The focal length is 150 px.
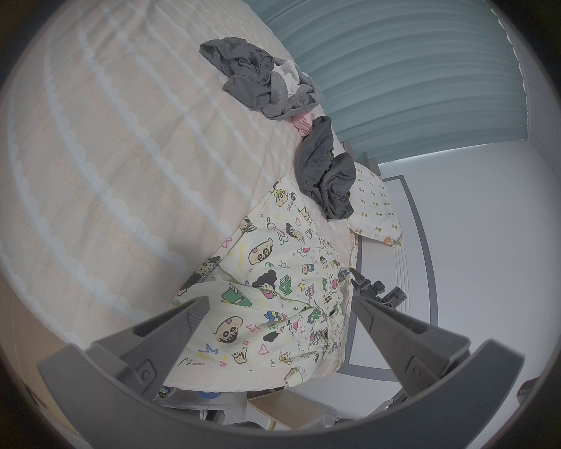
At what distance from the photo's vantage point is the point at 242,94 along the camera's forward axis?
25.7cm

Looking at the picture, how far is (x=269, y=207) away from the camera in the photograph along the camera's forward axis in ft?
0.984

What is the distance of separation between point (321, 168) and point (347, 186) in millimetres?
130

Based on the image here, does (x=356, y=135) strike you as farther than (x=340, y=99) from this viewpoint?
Yes

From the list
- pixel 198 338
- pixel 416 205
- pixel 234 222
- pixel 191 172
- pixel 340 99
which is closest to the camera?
pixel 198 338

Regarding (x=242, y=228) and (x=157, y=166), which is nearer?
(x=157, y=166)

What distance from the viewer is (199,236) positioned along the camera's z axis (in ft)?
0.611

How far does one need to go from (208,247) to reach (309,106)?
465 millimetres

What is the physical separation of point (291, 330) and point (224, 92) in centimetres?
53.9

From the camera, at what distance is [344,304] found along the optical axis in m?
0.611

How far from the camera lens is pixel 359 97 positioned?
0.950 m

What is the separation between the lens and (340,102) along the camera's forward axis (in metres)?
1.040

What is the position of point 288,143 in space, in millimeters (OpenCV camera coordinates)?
(24, -236, 413)

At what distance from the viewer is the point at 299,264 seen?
0.356 metres

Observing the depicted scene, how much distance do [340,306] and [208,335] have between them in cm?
48.2

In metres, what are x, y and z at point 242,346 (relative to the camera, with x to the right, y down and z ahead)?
(-0.053, 0.172, 0.173)

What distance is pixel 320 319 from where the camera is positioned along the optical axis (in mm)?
383

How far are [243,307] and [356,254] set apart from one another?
91.9cm

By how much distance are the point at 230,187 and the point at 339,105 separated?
1.422 meters

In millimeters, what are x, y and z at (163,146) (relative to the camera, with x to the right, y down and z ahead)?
(-152, -102, 153)

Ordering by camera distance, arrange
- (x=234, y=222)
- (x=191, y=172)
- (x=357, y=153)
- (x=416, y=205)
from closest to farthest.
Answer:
(x=191, y=172), (x=234, y=222), (x=416, y=205), (x=357, y=153)

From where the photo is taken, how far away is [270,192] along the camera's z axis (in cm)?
30.8

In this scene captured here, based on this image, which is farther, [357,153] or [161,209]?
[357,153]
